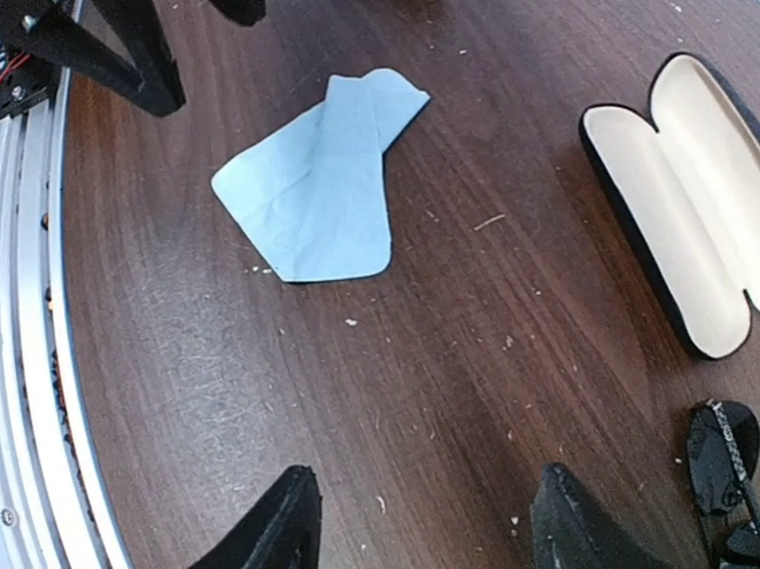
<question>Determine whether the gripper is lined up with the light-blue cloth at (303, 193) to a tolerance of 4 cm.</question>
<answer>No</answer>
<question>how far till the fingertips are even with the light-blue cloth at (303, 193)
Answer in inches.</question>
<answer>6.7 in</answer>
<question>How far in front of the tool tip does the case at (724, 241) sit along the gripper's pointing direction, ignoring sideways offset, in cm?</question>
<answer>14.1 cm</answer>
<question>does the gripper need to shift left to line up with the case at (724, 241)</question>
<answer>No</answer>
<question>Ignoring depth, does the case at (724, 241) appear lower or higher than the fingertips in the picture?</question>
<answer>Higher</answer>
